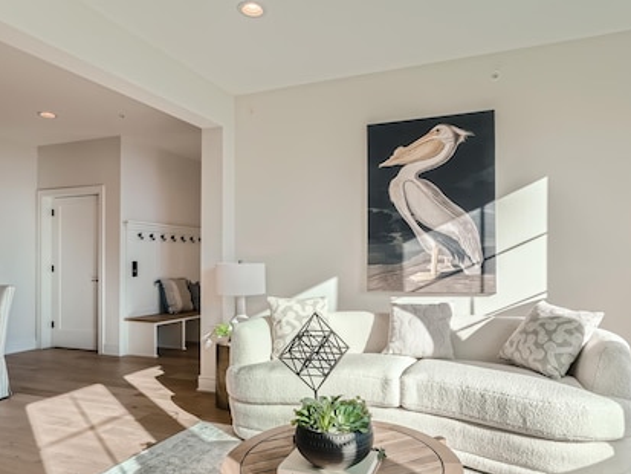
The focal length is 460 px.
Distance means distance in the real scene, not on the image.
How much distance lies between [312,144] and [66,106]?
8.68 feet

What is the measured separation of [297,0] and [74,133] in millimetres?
4193

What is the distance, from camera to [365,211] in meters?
3.86

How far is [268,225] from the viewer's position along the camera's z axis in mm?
4280

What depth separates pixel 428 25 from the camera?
3.12 meters

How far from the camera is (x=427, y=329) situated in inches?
122

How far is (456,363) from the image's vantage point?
9.25 ft

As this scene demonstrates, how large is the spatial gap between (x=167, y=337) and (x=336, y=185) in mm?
3743

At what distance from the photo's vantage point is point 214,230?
4.31 m

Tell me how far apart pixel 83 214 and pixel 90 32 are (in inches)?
148

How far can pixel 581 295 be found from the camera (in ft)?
10.4

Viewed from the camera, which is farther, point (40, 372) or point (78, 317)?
point (78, 317)

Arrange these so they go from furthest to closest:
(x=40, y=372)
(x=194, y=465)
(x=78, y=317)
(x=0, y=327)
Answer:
(x=78, y=317) → (x=40, y=372) → (x=0, y=327) → (x=194, y=465)

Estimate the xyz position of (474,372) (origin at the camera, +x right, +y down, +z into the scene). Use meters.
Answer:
(0.93, 0.79, 2.58)

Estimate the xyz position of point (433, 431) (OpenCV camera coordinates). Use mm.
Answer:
(682, 1126, 2566)

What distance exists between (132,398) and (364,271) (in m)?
2.26

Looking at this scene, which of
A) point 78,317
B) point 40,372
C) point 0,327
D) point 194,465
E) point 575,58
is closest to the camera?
point 194,465

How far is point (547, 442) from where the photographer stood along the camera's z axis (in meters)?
2.20

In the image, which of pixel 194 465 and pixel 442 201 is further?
pixel 442 201

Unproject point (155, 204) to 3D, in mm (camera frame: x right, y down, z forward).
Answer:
(-2214, -446, 6456)

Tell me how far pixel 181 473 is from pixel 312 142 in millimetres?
2783

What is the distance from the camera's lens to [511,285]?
3347mm

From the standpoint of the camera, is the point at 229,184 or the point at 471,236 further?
the point at 229,184
